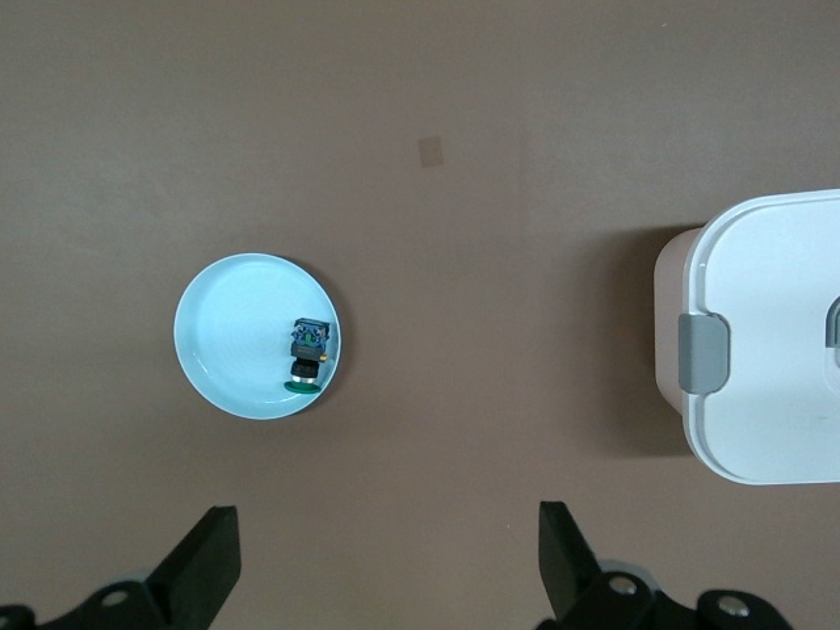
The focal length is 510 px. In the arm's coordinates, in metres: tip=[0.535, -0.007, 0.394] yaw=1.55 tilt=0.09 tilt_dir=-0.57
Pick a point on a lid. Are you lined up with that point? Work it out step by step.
Lid: pixel (759, 353)
Going straight down, the gripper lands at: (432, 317)
Error right in the picture ≈ 0.263 m
Error up in the picture ≈ -0.008 m
Picture right, in the arm's axes = (cos(yaw), sin(yaw)) = (cos(1.55), sin(1.55)) = (0.021, 1.000)
Picture up, in the arm's axes = (-sin(yaw), cos(yaw)) = (-1.000, 0.021)
Move = error right × picture right + error up × picture up = 0.263 × (0.021, 1.000) + (-0.008) × (-1.000, 0.021) = (0.014, 0.263) m
Goal = tip + move = (0.535, -0.007) + (0.014, 0.263) = (0.549, 0.256) m
Distance to move = √(0.014² + 0.263²) = 0.263 m
Lined up (within 0.02 m)? 0.263 ≥ 0.02, so no
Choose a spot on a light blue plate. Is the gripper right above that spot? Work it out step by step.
Light blue plate: pixel (240, 307)
Going straight down, the gripper lands at: (432, 317)
Error right in the picture ≈ -0.212 m
Error up in the picture ≈ 0.014 m
Picture right, in the arm's axes = (cos(yaw), sin(yaw)) = (cos(1.55), sin(1.55)) = (0.021, 1.000)
Picture up, in the arm's axes = (-sin(yaw), cos(yaw)) = (-1.000, 0.021)
Move = error right × picture right + error up × picture up = -0.212 × (0.021, 1.000) + 0.014 × (-1.000, 0.021) = (-0.018, -0.212) m
Goal = tip + move = (0.535, -0.007) + (-0.018, -0.212) = (0.517, -0.219) m
Distance to move = √((-0.018)² + (-0.212)²) = 0.213 m
Lined up (within 0.02 m)? 0.213 ≥ 0.02, so no
